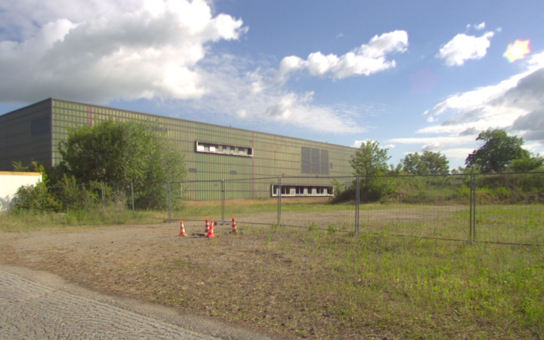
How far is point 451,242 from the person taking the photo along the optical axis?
11181 millimetres

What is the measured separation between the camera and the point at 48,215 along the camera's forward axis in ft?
75.3

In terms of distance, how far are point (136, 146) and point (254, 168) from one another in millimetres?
34362

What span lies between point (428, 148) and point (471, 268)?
7588cm

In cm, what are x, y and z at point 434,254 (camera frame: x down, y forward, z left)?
(171, 915, -334)

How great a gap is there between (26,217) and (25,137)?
2553cm

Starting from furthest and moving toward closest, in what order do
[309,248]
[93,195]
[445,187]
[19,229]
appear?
[445,187] → [93,195] → [19,229] → [309,248]

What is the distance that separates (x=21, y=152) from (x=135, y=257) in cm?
4139

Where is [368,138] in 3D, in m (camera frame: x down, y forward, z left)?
(-3.76, 54.77, -11.80)

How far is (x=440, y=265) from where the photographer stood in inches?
302

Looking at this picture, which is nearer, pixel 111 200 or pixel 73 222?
pixel 73 222

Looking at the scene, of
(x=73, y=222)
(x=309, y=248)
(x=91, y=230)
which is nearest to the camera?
(x=309, y=248)

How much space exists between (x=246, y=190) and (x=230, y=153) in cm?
594

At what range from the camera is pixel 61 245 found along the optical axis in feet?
38.1

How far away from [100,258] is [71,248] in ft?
7.38

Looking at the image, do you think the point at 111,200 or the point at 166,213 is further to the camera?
the point at 111,200

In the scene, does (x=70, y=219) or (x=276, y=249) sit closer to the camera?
(x=276, y=249)

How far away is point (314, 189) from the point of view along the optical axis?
247 ft

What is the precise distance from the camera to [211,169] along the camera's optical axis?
2195 inches

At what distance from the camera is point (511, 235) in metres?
11.7

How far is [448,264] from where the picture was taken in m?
8.28

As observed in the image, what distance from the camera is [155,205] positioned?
1112 inches

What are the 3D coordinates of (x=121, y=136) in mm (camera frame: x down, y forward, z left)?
(-2160, 28561, 10118)
